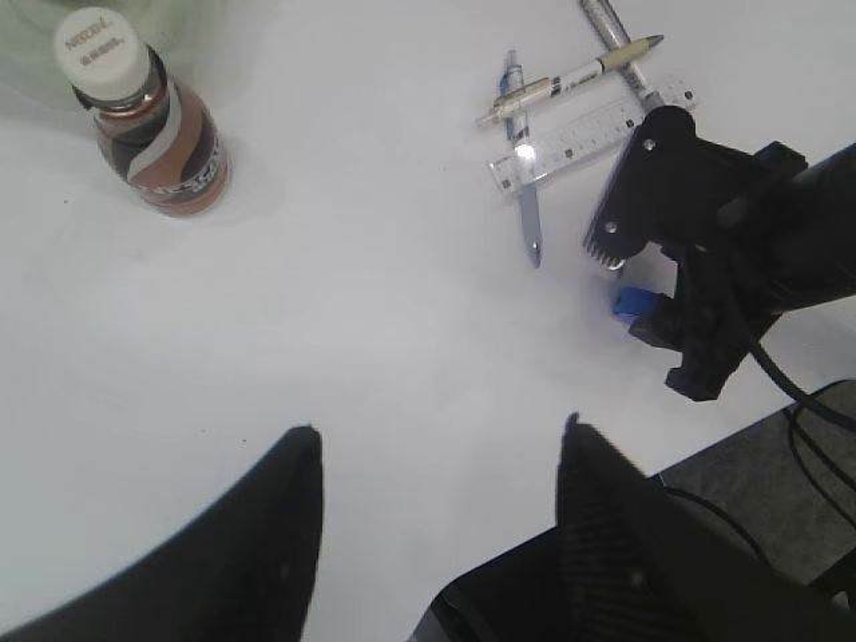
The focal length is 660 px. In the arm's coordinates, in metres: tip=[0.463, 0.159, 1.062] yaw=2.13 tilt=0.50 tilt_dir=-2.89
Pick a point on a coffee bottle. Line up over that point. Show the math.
Coffee bottle: at (141, 114)
Spot straight below the gripper: (357, 396)
Error right in the image ≈ -0.100 m
Error up in the image ≈ 0.124 m
Image right, in the arm's axes = (cos(yaw), sin(yaw)) = (cos(2.13), sin(2.13)) = (-0.531, 0.848)
Image up, in the arm's axes = (-sin(yaw), cos(yaw)) = (-0.848, -0.531)
Move = error right × image right + error up × image up = -0.100 × (-0.531, 0.848) + 0.124 × (-0.848, -0.531) = (-0.052, -0.151) m
Goal = tip + move = (0.463, 0.159) + (-0.052, -0.151) = (0.411, 0.008) m
Distance to move = √((-0.052)² + (-0.151)²) = 0.160 m
Lined up before moving (within 0.02 m)? 0.160 ≥ 0.02, so no
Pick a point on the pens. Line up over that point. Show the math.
Pens: at (531, 225)
Spot straight below the gripper: (357, 396)
Error right in the image ≈ 0.112 m
Error up in the image ≈ 0.113 m
Image right, in the arm's axes = (cos(yaw), sin(yaw)) = (cos(2.13), sin(2.13)) = (-0.531, 0.848)
Image up, in the arm's axes = (-sin(yaw), cos(yaw)) = (-0.848, -0.531)
Move = error right × image right + error up × image up = 0.112 × (-0.531, 0.848) + 0.113 × (-0.848, -0.531) = (-0.155, 0.035) m
Goal = tip + move = (0.463, 0.159) + (-0.155, 0.035) = (0.308, 0.194) m
Distance to move = √((-0.155)² + 0.035²) = 0.159 m
Lined up before moving (within 0.02 m)? 0.159 ≥ 0.02, so no
